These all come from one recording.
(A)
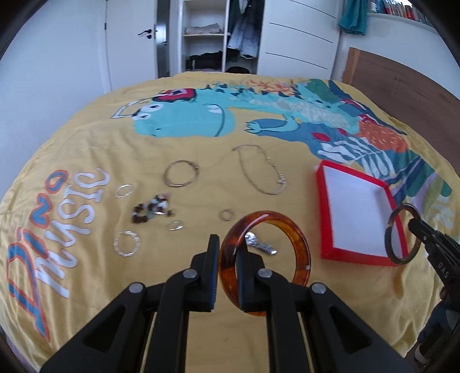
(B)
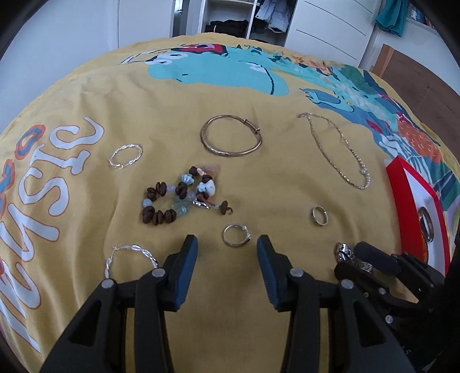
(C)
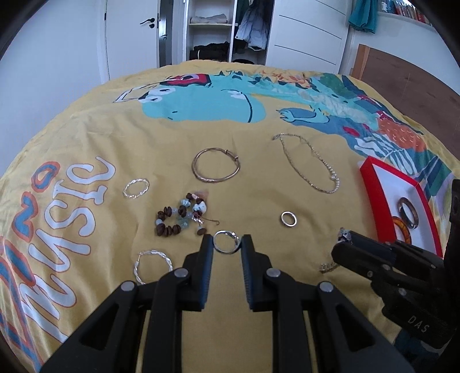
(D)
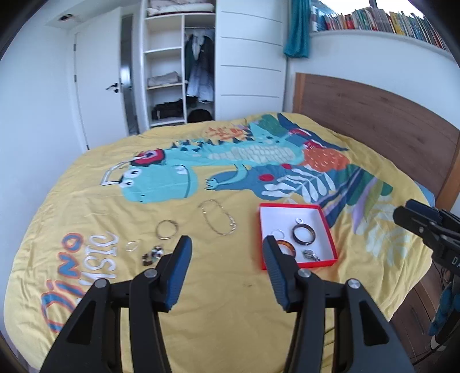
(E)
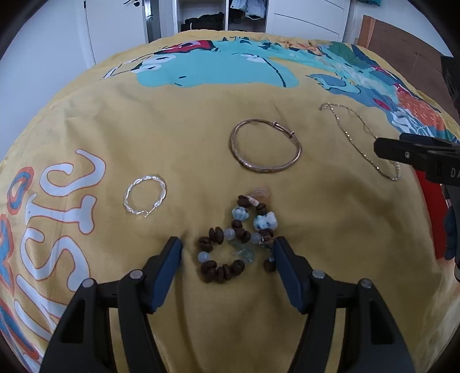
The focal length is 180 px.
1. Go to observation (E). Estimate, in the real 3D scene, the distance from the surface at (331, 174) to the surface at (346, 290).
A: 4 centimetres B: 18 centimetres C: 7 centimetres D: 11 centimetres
D
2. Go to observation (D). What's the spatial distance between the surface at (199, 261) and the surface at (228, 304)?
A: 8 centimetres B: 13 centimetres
B
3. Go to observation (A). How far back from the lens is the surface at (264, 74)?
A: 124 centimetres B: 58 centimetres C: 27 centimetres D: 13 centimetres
A
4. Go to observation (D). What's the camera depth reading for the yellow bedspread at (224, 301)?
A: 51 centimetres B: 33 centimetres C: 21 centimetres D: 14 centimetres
B
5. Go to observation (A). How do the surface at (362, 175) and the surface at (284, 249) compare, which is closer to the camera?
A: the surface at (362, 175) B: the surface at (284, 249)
B
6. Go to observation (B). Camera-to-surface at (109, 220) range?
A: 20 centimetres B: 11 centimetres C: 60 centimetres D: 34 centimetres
B
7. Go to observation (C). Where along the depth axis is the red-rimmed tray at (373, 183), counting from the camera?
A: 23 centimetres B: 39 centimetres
A
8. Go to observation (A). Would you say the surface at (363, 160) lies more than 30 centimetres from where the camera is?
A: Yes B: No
A
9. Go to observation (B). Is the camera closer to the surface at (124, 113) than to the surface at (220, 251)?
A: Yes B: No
B
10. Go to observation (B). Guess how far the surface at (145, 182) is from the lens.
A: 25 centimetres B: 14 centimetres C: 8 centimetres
B
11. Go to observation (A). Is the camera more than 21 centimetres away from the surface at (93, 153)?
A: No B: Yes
B
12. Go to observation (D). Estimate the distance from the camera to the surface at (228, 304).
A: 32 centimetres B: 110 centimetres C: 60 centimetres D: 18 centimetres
A
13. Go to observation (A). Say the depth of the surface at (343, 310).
5 centimetres
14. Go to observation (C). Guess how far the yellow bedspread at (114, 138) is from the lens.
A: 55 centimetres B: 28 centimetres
B
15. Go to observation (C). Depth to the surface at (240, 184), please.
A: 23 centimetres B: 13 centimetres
A
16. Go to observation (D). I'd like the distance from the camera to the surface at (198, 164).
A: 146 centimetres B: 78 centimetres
B
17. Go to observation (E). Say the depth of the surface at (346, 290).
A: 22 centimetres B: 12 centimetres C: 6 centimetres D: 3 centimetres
C
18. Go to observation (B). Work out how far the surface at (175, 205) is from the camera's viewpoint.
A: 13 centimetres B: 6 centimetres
A
